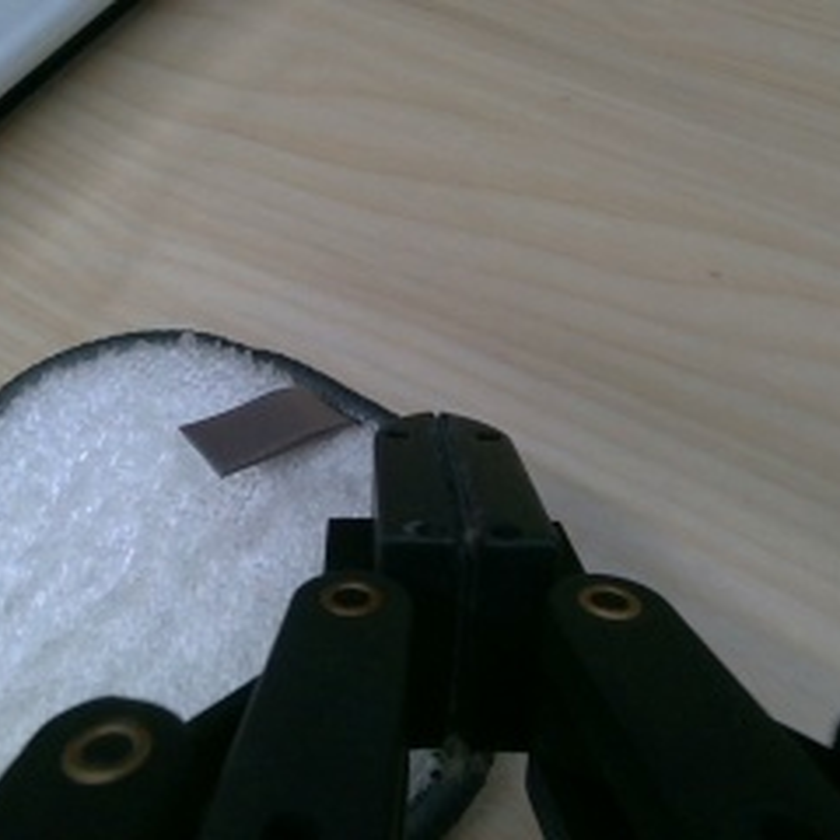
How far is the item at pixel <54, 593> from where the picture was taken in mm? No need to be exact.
123 mm.
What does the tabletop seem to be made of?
It seems to be made of light-coloured wood or a wood-grain laminate.
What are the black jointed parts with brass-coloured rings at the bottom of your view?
They are the linkages and fingers of your own gripper.
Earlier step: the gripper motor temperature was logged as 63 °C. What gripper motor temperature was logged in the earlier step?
63 °C
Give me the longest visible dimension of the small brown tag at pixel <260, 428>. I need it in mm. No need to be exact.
22 mm.
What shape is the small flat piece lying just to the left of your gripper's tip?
It is a flat four-sided piece, roughly rectangular.
